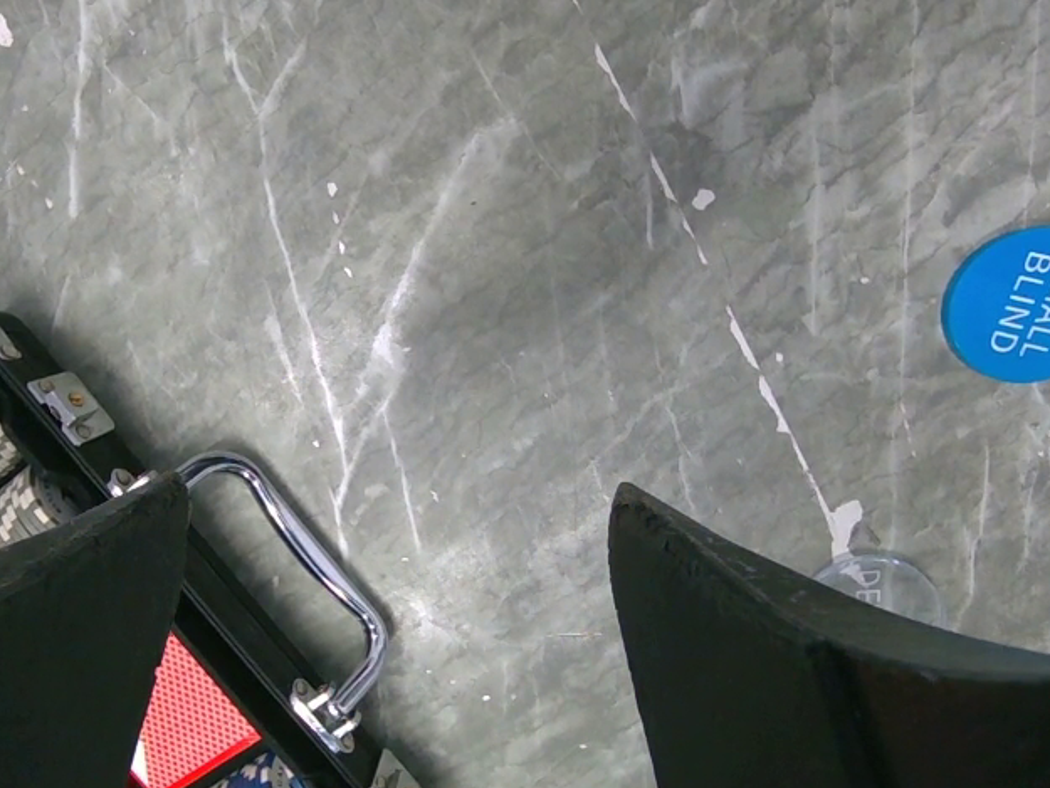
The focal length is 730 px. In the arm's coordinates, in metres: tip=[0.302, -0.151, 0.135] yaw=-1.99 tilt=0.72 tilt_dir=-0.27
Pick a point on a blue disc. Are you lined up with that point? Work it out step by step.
Blue disc: at (1030, 311)
Going straight down, the gripper lands at: (456, 395)
Gap right in the picture ≈ 0.186 m
Gap up in the picture ≈ 0.035 m
Picture right, in the arm's axes = (cos(yaw), sin(yaw)) = (cos(-1.99), sin(-1.99)) = (-0.407, -0.913)
Picture up, in the arm's axes = (-sin(yaw), cos(yaw)) = (0.913, -0.407)
Move = gap right × picture right + gap up × picture up = 0.186 × (-0.407, -0.913) + 0.035 × (0.913, -0.407) = (-0.044, -0.184) m
Goal = tip + move = (0.302, -0.151) + (-0.044, -0.184) = (0.258, -0.335) m
Distance to move = √((-0.044)² + (-0.184)²) = 0.189 m
Lined up (within 0.02 m)? 0.189 ≥ 0.02, so no
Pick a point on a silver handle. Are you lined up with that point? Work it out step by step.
Silver handle: at (323, 706)
Going straight down, the gripper lands at: (456, 395)
Gap right in the picture ≈ -0.046 m
Gap up in the picture ≈ -0.117 m
Picture right, in the arm's axes = (cos(yaw), sin(yaw)) = (cos(-1.99), sin(-1.99)) = (-0.407, -0.913)
Picture up, in the arm's axes = (-sin(yaw), cos(yaw)) = (0.913, -0.407)
Move = gap right × picture right + gap up × picture up = -0.046 × (-0.407, -0.913) + (-0.117) × (0.913, -0.407) = (-0.088, 0.090) m
Goal = tip + move = (0.302, -0.151) + (-0.088, 0.090) = (0.214, -0.061) m
Distance to move = √((-0.088)² + 0.090²) = 0.126 m
Lined up (within 0.02 m)? 0.126 ≥ 0.02, so no
